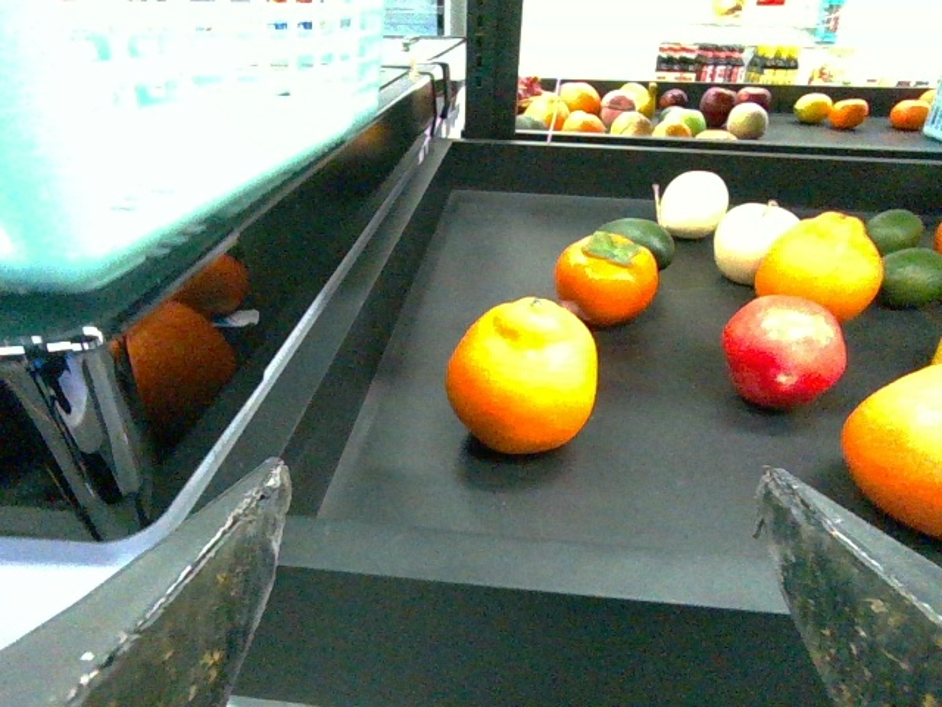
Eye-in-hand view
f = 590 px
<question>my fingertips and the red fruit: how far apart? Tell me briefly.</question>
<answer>Approximately 34.3 centimetres.</answer>
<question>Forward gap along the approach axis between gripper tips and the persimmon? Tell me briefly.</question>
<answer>Looks like 38.4 centimetres.</answer>
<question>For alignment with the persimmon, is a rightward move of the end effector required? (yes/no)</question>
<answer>Yes</answer>
